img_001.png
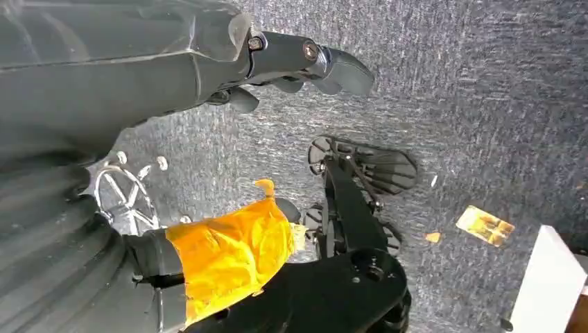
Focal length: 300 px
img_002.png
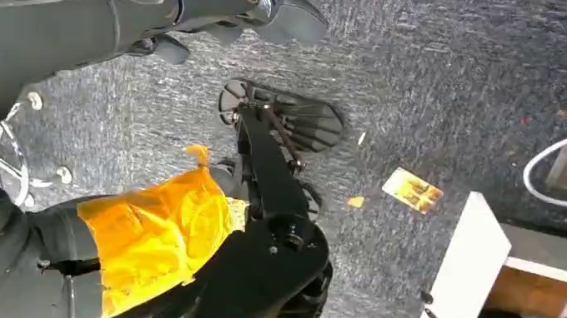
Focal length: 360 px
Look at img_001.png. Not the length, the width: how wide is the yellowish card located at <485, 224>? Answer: Roughly 5.4 cm
